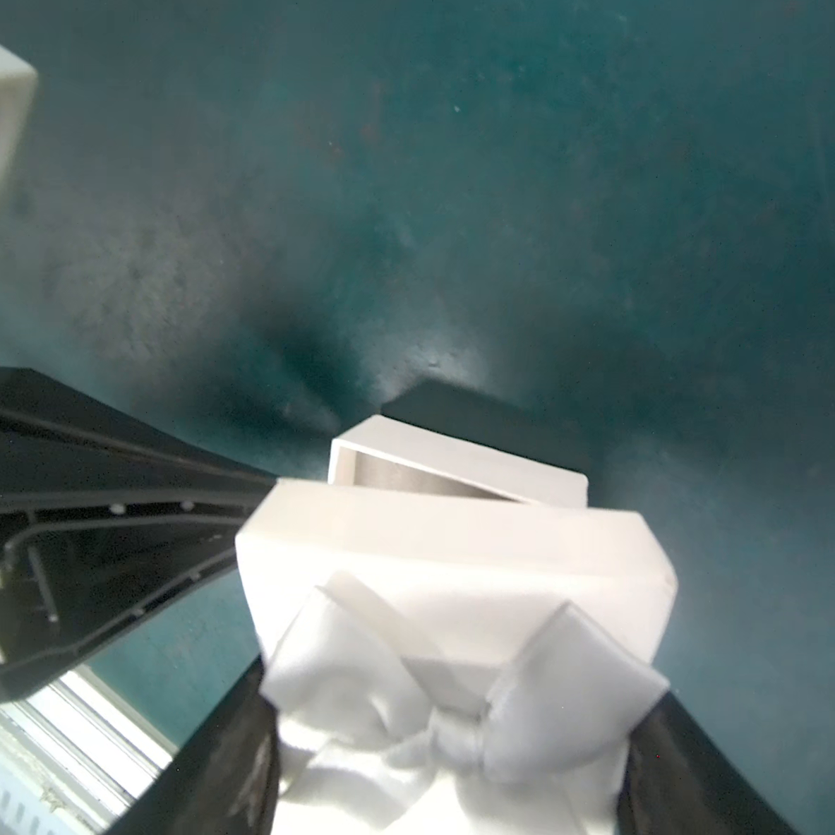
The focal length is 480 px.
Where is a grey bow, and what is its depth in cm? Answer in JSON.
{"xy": [566, 701], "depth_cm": 7.0}
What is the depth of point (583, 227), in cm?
13.8
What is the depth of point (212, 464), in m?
0.130
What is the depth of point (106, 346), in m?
0.196
